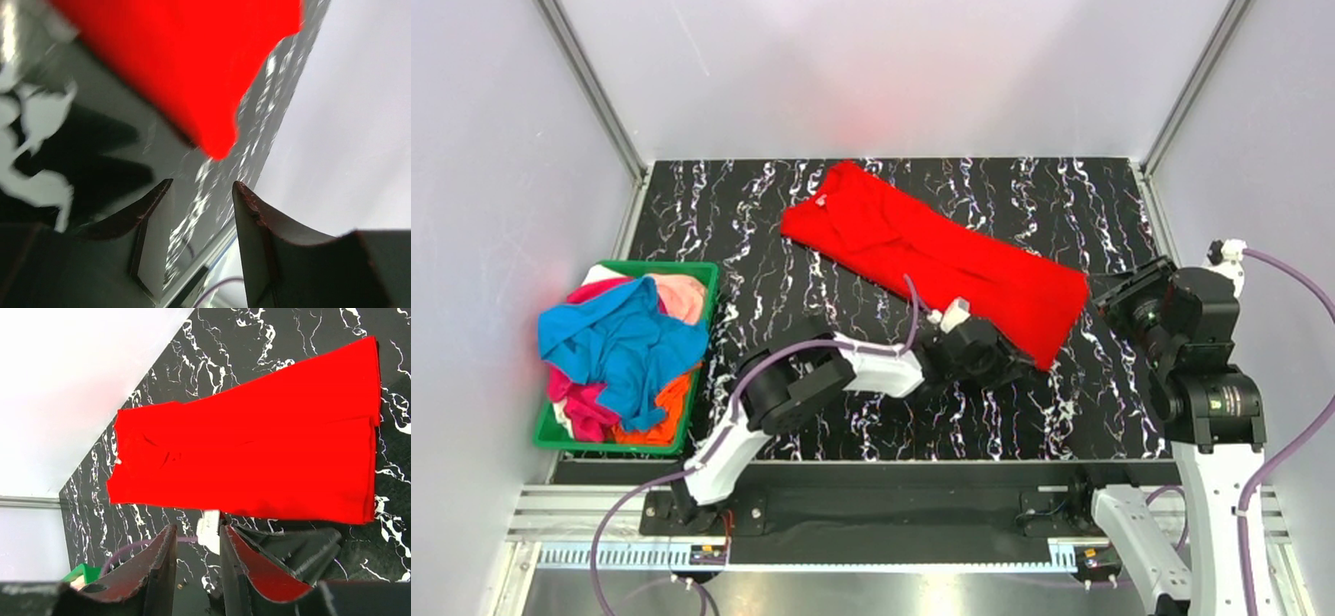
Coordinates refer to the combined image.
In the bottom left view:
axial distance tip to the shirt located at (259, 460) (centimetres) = 26.3
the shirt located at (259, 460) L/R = right
